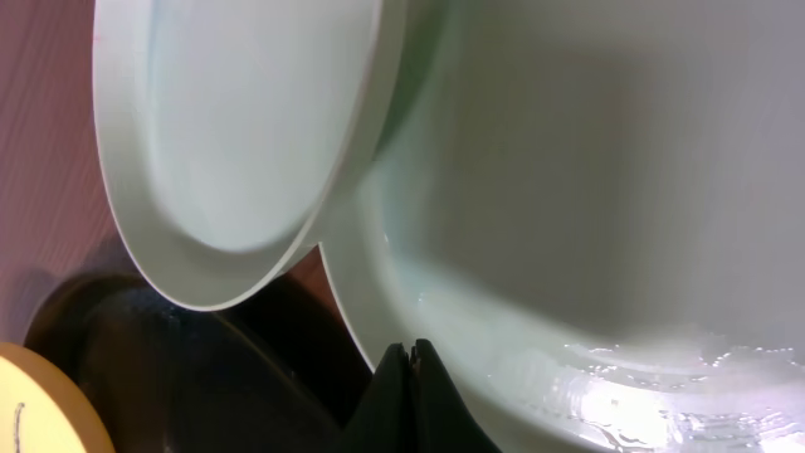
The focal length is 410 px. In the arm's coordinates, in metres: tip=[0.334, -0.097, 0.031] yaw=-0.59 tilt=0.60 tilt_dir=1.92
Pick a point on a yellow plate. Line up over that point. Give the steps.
Yellow plate: pixel (52, 423)
Going straight down, the gripper lands at: (460, 324)
Offset right in the image: about -0.249 m
Offset up in the image: about -0.097 m
Image right, in the arm's axes = (cos(yaw), sin(yaw)) = (cos(-0.59), sin(-0.59)) = (0.831, -0.556)
Image up, in the arm's axes = (-sin(yaw), cos(yaw)) = (0.556, 0.831)
Move = offset right * image right + offset up * image up = -0.249 * (0.831, -0.556) + (-0.097) * (0.556, 0.831) = (-0.261, 0.058) m
New position = tip + move = (0.334, -0.097) + (-0.261, 0.058) = (0.073, -0.039) m
Length of the move = sqrt((-0.261)^2 + 0.058^2) = 0.267 m
Lined up before moving (within 0.02 m)? 0.267 >= 0.02, so no
